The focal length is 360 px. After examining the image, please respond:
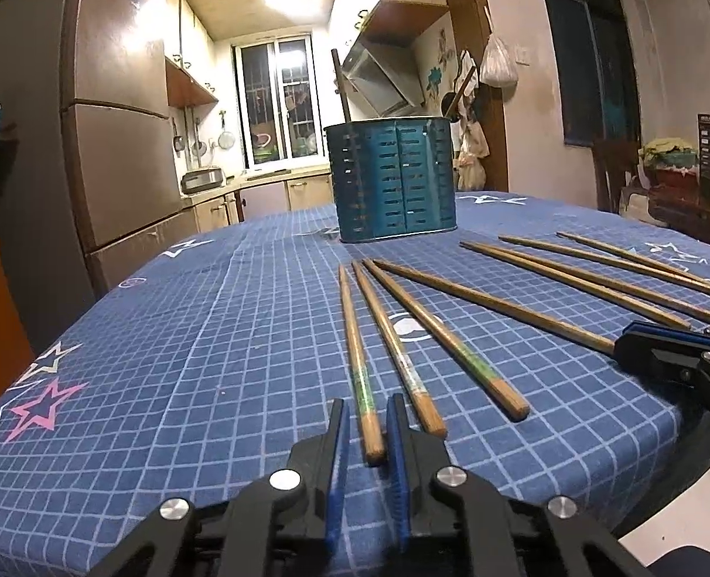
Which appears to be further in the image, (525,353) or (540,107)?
(540,107)

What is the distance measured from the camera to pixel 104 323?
0.936 feet

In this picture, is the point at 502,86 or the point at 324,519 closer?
the point at 324,519

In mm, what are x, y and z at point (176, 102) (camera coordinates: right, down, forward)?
(-1539, -1645, 2529)

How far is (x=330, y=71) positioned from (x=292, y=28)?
25.14 inches

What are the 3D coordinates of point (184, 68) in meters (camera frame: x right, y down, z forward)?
(-1.100, -1.452, 1.813)

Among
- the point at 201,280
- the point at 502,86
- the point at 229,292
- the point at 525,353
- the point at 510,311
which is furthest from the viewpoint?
the point at 502,86

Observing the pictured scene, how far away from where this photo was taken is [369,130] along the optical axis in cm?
37.1

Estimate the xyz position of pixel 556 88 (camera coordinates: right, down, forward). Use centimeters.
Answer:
(93.5, -98.6, 132.6)

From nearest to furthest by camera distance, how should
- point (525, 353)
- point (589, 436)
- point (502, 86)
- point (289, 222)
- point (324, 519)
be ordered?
point (324, 519) → point (589, 436) → point (525, 353) → point (289, 222) → point (502, 86)

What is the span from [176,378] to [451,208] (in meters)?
0.36

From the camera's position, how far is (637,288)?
19.3 cm

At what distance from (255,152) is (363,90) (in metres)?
1.29

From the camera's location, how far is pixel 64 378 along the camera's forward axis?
0.623 ft

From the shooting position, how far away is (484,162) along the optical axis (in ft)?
4.86

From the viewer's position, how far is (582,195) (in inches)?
60.09

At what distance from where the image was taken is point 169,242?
997 mm

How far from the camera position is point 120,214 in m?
0.74

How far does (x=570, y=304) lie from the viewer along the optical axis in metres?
0.20

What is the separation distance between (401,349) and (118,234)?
82.6 centimetres

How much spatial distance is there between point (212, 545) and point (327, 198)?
3.04 metres

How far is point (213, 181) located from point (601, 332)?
3189 mm

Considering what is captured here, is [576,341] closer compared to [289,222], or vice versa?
[576,341]
